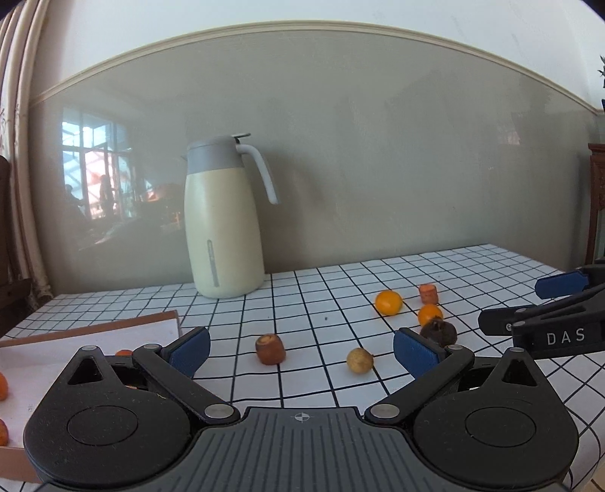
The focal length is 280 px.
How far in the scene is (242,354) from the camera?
30.9 centimetres

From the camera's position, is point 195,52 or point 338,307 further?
point 195,52

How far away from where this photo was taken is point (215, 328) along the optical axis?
0.373 m

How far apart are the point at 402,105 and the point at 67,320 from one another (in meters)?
0.841

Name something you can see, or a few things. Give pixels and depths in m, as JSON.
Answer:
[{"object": "tray", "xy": [95, 329], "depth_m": 0.282}]

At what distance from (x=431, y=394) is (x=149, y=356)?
90 mm

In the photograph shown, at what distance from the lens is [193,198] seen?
1.416 feet

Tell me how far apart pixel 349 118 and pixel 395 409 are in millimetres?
600

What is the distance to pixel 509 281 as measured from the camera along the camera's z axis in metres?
0.402

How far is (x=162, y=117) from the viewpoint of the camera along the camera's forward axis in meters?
0.501

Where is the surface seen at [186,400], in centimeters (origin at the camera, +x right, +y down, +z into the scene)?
(-3.0, 3.7, 6.4)

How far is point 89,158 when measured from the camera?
19.53 inches

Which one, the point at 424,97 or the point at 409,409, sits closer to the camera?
the point at 409,409

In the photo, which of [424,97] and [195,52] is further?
[424,97]

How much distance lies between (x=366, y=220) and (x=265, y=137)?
0.282 meters

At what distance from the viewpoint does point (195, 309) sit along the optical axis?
0.436 m

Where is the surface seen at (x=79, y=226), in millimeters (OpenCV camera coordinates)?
(-545, -85, 531)

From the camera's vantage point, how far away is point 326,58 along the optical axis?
0.505 metres
